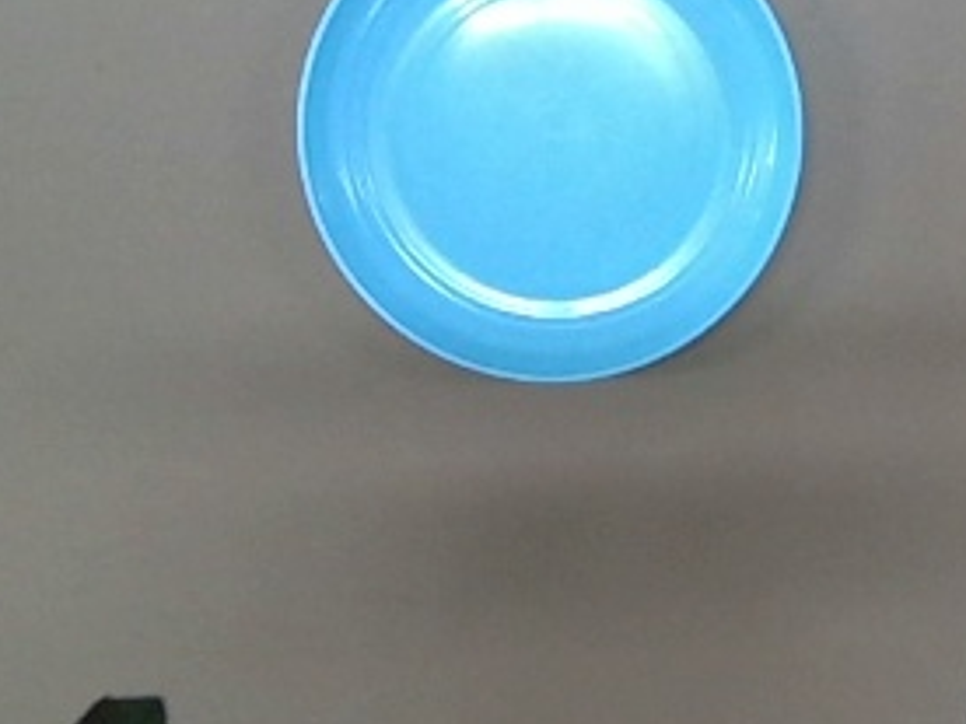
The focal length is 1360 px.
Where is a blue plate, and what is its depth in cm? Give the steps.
Position in the image: (551, 103)
Edges: (299, 129), (799, 129)
Apparent size = 799 - 299 = 500 px
Real size ≈ 19.6 cm
Distance from the camera = focal length × real size / apparent size = 1360 × 19.6 / 500 = 53.3 cm
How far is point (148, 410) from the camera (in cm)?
56.7
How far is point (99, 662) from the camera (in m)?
0.580
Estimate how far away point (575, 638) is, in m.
0.579
